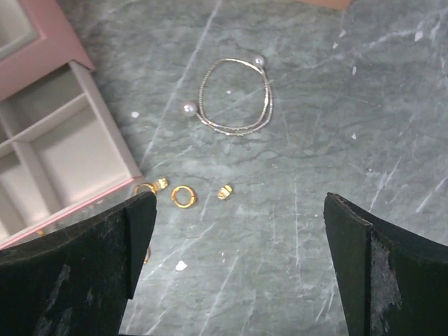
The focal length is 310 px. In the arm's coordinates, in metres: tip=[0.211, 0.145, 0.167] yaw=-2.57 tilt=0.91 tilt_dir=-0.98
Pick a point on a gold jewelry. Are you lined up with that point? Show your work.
Gold jewelry: pixel (181, 186)
Spot straight below the gripper: (249, 188)
Offset right in the picture ≈ -0.067 m
Offset up in the picture ≈ 0.001 m
Picture right, in the arm's axes = (cos(yaw), sin(yaw)) = (cos(-2.57), sin(-2.57)) = (-0.841, -0.541)
Picture up, in the arm's axes = (-sin(yaw), cos(yaw)) = (0.541, -0.841)
Move = offset right · picture right + offset up · picture up = -0.067 · (-0.841, -0.541) + 0.001 · (0.541, -0.841) = (0.057, 0.035) m
New position = tip + move = (0.211, 0.145) + (0.057, 0.035) = (0.268, 0.180) m
Distance to move = √(0.057² + 0.035²) = 0.067 m
Lined up (within 0.02 m)? 0.067 ≥ 0.02, so no
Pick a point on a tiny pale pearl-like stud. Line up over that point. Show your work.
Tiny pale pearl-like stud: pixel (189, 107)
Spot straight below the gripper: (249, 188)
Offset right in the picture ≈ -0.059 m
Offset up in the picture ≈ 0.080 m
Picture right, in the arm's axes = (cos(yaw), sin(yaw)) = (cos(-2.57), sin(-2.57)) = (-0.841, -0.541)
Picture up, in the arm's axes = (-sin(yaw), cos(yaw)) = (0.541, -0.841)
Move = offset right · picture right + offset up · picture up = -0.059 · (-0.841, -0.541) + 0.080 · (0.541, -0.841) = (0.093, -0.035) m
New position = tip + move = (0.211, 0.145) + (0.093, -0.035) = (0.304, 0.110) m
Distance to move = √(0.093² + (-0.035)²) = 0.099 m
Lined up before the move (within 0.02 m)? 0.099 ≥ 0.02, so no
